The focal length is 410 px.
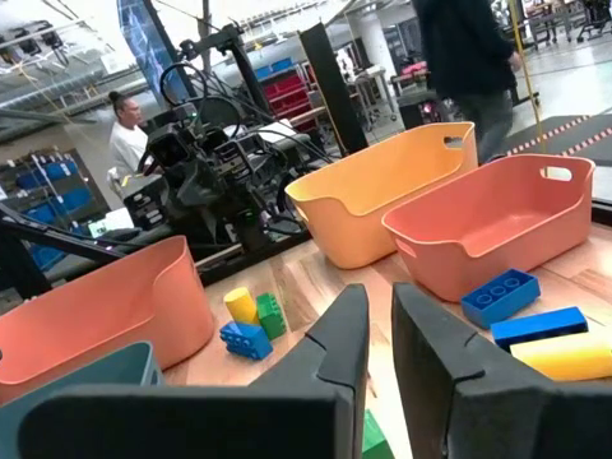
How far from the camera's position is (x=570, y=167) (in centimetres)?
41.9

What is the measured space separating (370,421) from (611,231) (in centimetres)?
33.1

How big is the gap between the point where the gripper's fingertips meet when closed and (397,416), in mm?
238

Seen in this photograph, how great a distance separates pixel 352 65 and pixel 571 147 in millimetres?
2775

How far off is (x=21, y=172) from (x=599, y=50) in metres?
7.007

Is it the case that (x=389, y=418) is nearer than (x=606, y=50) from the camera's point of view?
Yes

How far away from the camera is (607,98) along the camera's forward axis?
3436 mm

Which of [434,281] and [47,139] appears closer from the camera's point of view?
[434,281]

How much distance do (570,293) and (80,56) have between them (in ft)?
18.225

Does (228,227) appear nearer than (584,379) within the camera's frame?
No

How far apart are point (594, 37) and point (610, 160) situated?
3843 mm

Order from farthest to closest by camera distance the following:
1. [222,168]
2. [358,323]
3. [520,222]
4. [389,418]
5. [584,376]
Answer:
[222,168] → [520,222] → [389,418] → [584,376] → [358,323]

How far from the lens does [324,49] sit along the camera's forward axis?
3.722 metres

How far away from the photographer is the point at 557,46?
5.315 m

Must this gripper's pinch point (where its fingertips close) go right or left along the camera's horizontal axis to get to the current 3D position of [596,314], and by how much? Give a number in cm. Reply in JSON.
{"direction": "right", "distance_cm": 21.6}

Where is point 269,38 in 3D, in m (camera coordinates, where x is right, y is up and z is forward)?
(-0.388, 2.079, 4.547)

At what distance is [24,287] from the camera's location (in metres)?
0.691

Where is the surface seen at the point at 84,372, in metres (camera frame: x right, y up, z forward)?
(-0.218, -0.142, 0.419)

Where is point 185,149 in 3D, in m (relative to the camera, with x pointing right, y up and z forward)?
(-0.164, 0.109, 0.578)

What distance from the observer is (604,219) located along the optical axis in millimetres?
424

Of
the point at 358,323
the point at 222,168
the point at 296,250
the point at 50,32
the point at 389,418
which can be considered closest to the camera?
the point at 358,323

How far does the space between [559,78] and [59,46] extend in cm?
563.5

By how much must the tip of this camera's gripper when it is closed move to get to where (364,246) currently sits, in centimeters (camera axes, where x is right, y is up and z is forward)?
(6.0, -0.4, 44.1)

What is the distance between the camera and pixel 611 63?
172.95 inches

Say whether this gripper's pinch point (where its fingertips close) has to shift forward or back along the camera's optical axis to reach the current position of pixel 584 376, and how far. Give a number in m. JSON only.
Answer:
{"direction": "forward", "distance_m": 0.150}

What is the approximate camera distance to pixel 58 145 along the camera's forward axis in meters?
4.916

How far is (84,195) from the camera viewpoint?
489.3 centimetres
